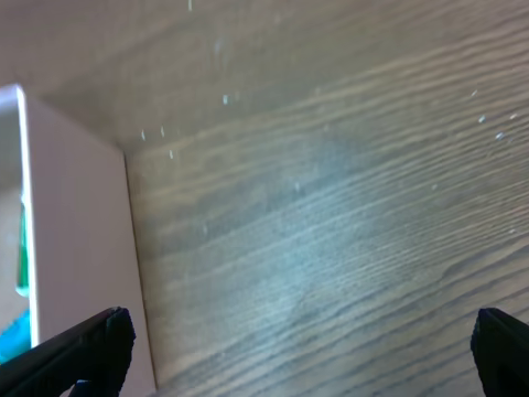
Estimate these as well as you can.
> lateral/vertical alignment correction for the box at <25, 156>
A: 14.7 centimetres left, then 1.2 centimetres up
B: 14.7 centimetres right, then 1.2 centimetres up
A
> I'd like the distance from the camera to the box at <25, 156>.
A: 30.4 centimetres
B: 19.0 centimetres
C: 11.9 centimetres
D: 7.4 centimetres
B
